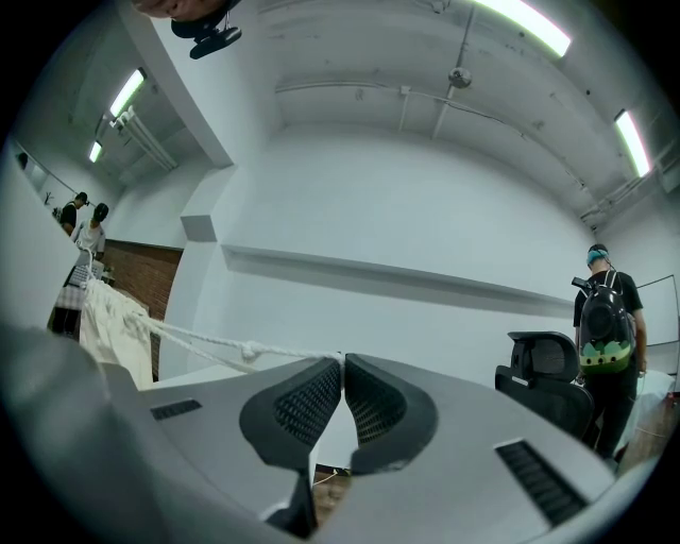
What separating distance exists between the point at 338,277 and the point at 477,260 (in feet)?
3.26

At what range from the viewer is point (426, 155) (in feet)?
4.10

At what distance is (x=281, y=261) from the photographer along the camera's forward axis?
45.50 inches

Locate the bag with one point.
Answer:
[111, 324]

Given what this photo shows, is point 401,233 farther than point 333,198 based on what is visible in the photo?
No

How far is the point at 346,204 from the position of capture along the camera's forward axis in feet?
3.57

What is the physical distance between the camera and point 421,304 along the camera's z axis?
101.5 centimetres

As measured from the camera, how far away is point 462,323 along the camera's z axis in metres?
0.95

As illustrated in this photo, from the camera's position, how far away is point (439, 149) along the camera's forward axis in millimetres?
1290

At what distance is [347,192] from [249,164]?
3.314 feet

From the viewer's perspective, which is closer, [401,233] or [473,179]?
[401,233]

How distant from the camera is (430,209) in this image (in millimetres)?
1052

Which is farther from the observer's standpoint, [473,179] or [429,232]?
[473,179]

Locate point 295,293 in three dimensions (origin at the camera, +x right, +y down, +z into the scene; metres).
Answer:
(-0.318, 0.141, 1.081)

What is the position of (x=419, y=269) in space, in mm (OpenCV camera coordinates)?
(472, -25, 926)

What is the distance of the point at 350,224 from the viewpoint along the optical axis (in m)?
1.04

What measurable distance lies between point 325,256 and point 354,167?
2.775ft

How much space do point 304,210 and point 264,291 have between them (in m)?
0.65
